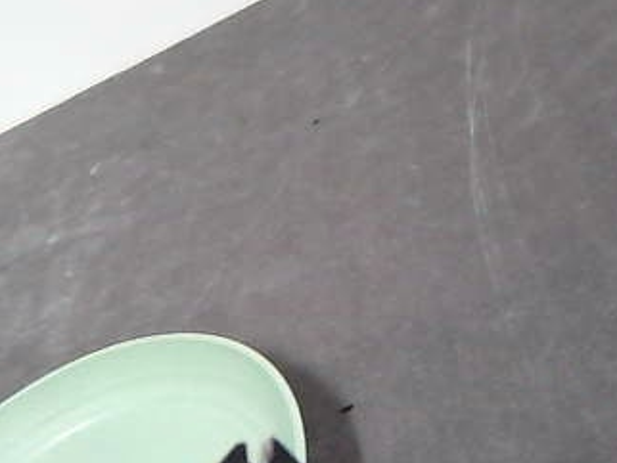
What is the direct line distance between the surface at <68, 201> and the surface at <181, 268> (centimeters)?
I'd say 18.5 cm.
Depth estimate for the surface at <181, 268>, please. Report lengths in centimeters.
About 44.9 cm from the camera.
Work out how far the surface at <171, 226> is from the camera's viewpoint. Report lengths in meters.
It's 0.492 m away.
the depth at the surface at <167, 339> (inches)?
The depth is 13.8 in.
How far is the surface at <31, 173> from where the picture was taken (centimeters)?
68.0 cm from the camera.
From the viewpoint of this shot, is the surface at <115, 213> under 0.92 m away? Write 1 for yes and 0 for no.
1
